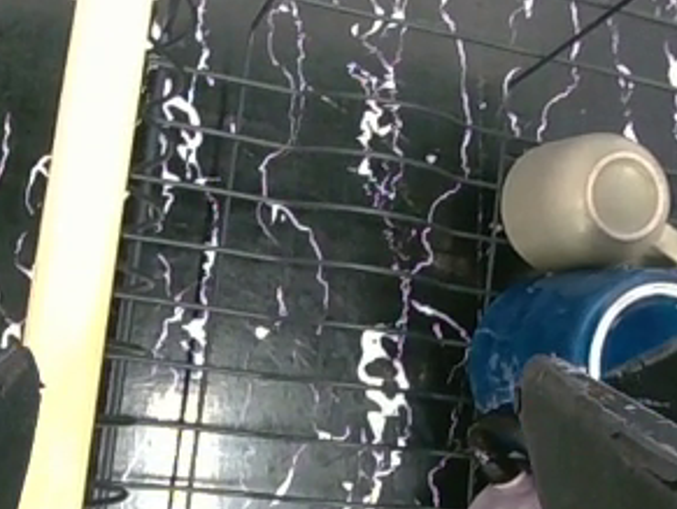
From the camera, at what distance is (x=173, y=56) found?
1.401 ft

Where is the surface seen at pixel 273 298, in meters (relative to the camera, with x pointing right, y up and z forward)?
(-0.031, -0.021, 0.428)

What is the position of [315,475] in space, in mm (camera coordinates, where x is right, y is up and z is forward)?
(-11, -103, 424)

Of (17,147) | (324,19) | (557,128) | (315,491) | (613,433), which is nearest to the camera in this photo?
(613,433)

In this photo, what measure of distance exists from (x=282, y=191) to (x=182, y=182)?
49 millimetres

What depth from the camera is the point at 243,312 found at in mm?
421

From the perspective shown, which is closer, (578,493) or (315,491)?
(578,493)

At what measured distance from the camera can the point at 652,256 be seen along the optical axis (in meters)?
0.421

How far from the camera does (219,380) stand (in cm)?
41.4

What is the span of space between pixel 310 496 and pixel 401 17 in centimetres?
24.4

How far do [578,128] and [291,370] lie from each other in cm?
20.8

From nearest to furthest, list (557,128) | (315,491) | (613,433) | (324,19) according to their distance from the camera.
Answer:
(613,433), (315,491), (324,19), (557,128)

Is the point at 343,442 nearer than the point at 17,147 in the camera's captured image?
No

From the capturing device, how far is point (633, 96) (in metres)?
0.514

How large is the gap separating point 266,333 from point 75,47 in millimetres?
226

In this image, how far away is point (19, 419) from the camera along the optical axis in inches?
5.44

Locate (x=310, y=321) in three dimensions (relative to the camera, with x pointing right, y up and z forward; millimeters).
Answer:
(-14, -32, 432)

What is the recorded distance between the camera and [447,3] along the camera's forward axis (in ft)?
1.578

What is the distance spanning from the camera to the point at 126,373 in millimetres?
400

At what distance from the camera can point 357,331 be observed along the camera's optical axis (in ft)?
1.444

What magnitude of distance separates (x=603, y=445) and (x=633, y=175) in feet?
1.023

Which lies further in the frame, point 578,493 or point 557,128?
point 557,128

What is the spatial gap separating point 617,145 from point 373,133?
117 mm
